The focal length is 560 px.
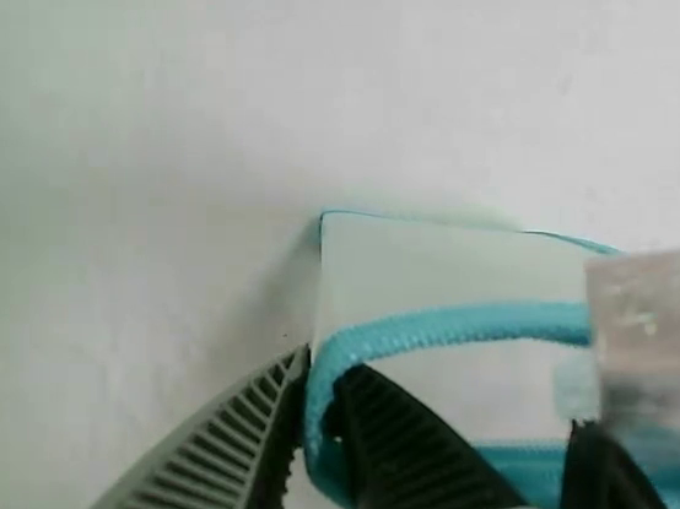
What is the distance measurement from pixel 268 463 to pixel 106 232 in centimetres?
20.0

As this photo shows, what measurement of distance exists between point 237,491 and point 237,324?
0.190 metres

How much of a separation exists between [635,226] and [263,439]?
25.7cm

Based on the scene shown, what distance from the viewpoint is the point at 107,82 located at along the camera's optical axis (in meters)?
0.260

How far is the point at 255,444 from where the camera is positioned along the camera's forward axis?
0.101 meters

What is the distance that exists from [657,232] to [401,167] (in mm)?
138

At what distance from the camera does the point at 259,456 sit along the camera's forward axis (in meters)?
0.098

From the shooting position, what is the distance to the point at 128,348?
10.77 inches

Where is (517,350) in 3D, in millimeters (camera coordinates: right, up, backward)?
(86, -46, -275)

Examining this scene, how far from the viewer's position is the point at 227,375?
0.279 meters

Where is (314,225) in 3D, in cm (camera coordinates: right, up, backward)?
(-1.2, 1.5, -27.6)

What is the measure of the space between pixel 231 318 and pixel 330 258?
0.205 ft

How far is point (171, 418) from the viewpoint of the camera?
279 millimetres

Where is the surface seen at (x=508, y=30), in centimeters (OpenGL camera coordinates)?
(8.3, 11.1, -27.5)

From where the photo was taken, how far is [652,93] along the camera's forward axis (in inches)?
11.24

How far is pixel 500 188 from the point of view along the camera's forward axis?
0.928 feet

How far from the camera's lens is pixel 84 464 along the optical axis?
27.7 cm

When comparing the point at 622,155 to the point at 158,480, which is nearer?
the point at 158,480

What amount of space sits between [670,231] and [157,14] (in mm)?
279

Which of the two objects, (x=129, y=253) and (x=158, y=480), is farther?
(x=129, y=253)

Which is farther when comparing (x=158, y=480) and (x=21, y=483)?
(x=21, y=483)
